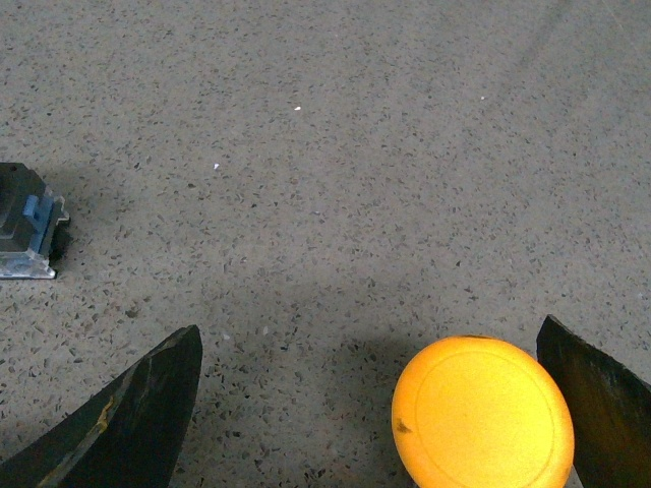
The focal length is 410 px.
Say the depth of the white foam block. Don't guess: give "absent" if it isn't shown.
absent
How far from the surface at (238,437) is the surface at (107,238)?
The surface at (107,238) and the surface at (238,437) are 9.7 cm apart.
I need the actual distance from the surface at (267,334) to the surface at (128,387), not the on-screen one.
As the crow flies, the surface at (267,334) to the surface at (128,387) is 8.8 cm.
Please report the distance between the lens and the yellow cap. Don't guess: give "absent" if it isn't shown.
Relative to the camera, the yellow cap sits at a depth of 7.9 cm.
